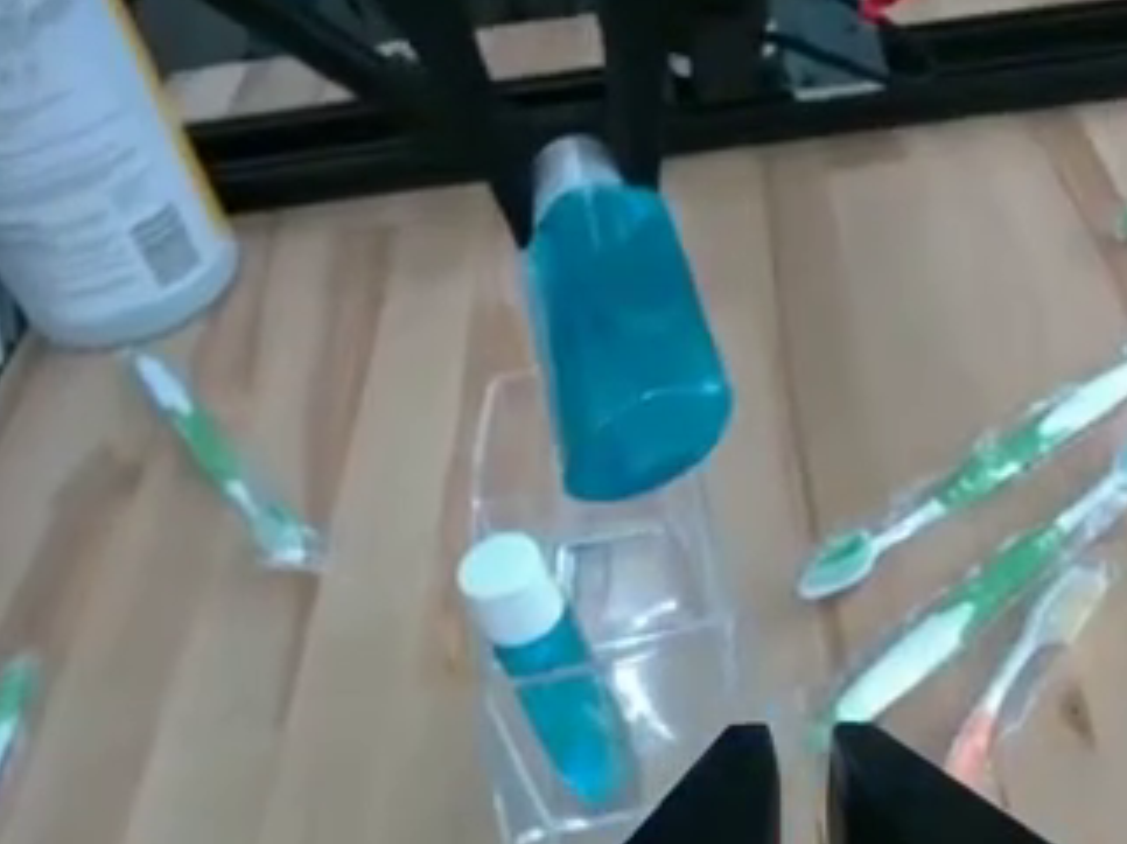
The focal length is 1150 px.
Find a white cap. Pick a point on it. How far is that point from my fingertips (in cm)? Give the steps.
Where the fingertips would meet: pixel (815, 787), depth ≈ 10.9 cm
White cap: pixel (502, 576), depth ≈ 29.0 cm
Forward = object depth - fingertip depth = 29.0 - 10.9 = 18.1 cm
Right of the fingertips ≈ -6.2 cm
Down from the fingertips ≈ -2.3 cm
Distance = √(forward² + right² + down²) = √(18.1² + (-6.2)² + (-2.3)²) = 19.3 cm
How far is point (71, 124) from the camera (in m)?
0.47
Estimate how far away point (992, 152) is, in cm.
56.4
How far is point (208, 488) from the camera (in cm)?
46.9
